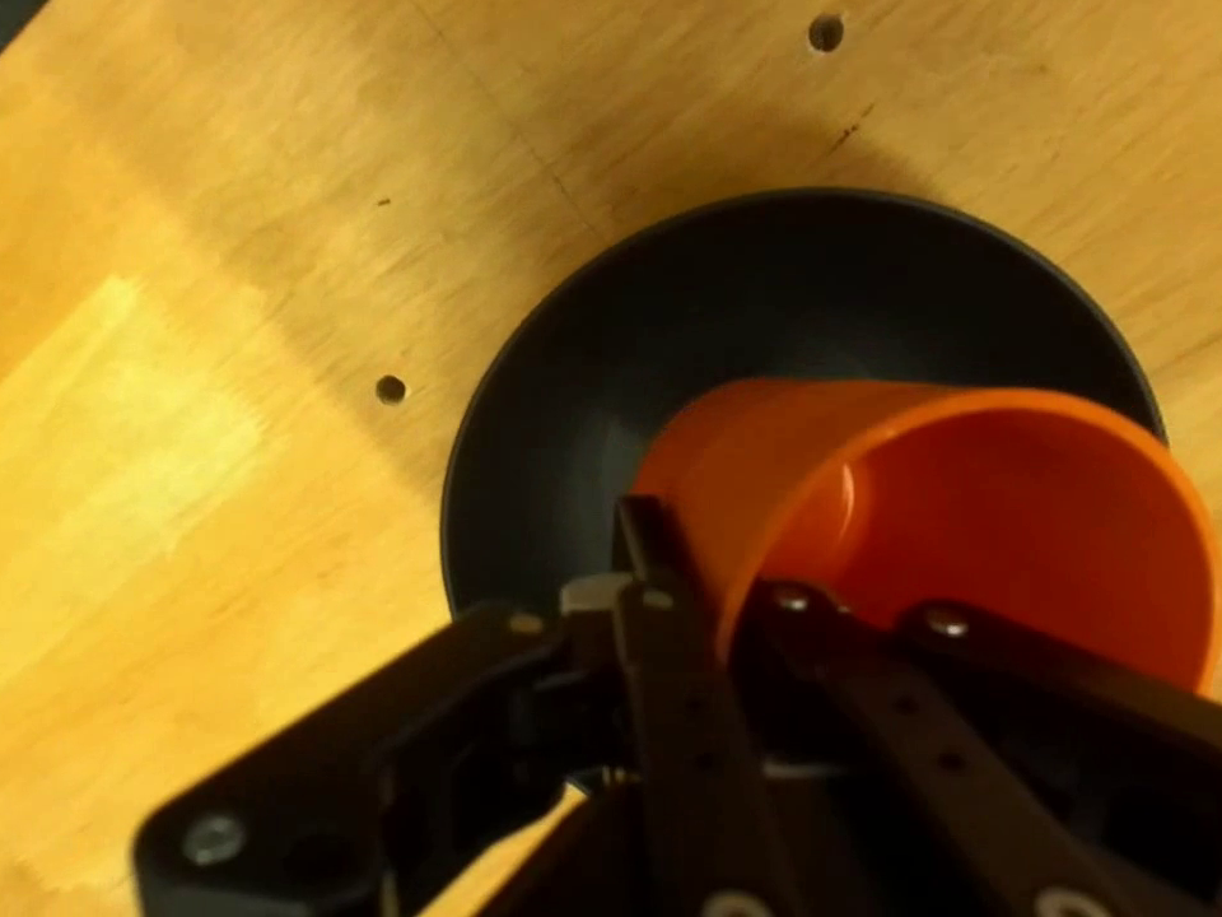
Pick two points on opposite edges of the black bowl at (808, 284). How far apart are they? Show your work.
Actual span ≈ 14.2 cm
Opposite edges: (450, 458), (1072, 282)
Apparent span = sqrt((1072 - 450)^2 + (458 - 282)^2) = 646 px
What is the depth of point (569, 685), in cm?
12.0
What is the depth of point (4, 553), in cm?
32.8
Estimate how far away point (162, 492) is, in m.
0.313
